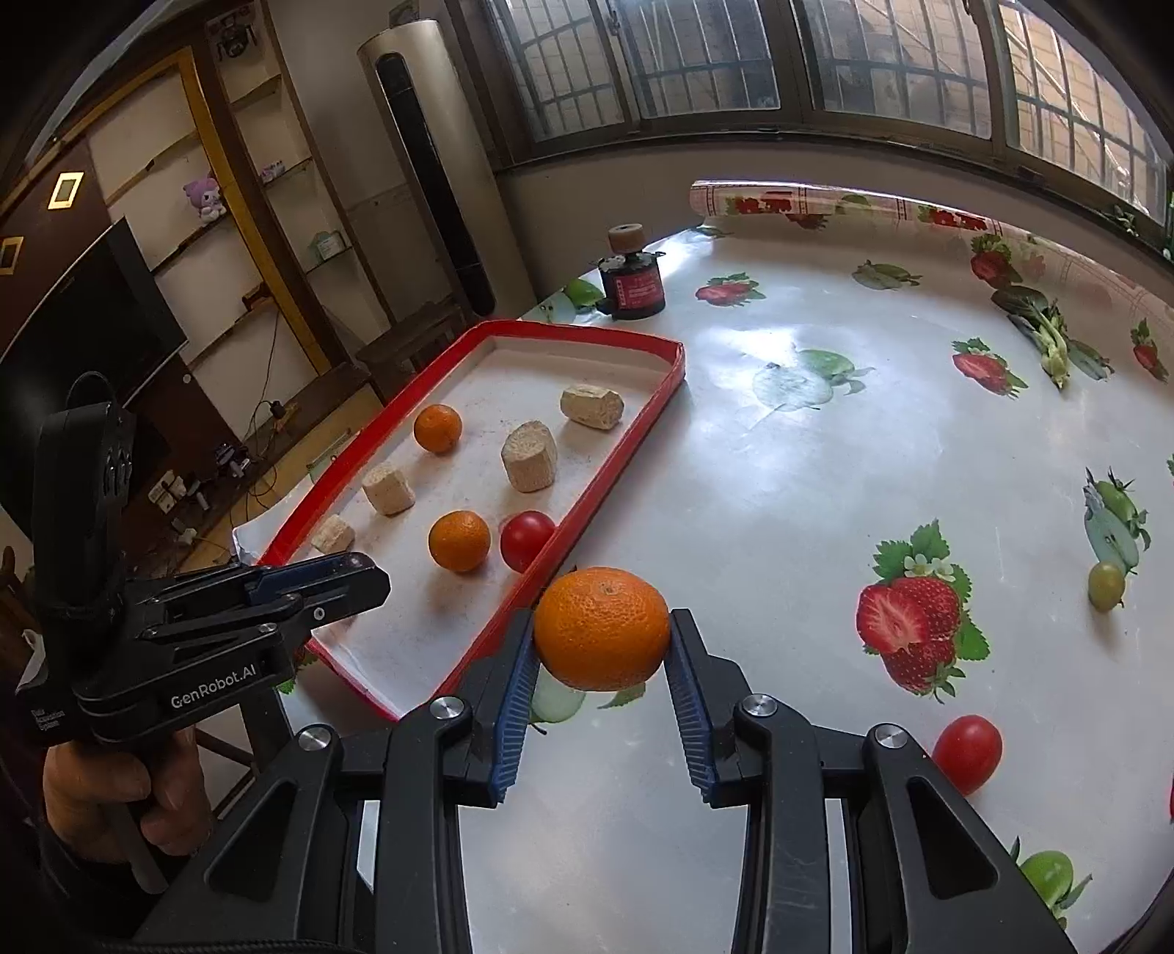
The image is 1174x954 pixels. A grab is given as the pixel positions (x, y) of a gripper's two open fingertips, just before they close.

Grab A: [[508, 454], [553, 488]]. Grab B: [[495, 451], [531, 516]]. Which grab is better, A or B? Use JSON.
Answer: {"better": "A", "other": "slips"}

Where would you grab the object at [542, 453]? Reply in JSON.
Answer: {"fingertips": [[493, 483], [574, 448]]}

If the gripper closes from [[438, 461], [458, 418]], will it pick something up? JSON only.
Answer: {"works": true}

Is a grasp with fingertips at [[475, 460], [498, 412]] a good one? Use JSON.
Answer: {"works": false, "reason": "misses"}

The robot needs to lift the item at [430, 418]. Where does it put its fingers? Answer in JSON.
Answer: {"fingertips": [[429, 470], [460, 410]]}

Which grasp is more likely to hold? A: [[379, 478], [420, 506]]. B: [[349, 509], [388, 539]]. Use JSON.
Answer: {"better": "A", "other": "slips"}

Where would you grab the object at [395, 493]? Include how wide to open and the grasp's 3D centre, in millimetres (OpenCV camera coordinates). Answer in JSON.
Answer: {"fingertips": [[365, 520], [420, 475]], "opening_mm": 51, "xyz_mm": [-145, -5, 294]}

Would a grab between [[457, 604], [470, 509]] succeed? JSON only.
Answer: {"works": true}

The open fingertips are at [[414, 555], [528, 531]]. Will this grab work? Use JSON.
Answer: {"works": true}

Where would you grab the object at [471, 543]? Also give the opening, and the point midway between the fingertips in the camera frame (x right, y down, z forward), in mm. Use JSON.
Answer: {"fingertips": [[420, 600], [511, 505]], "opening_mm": 78, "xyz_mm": [-76, 26, 250]}

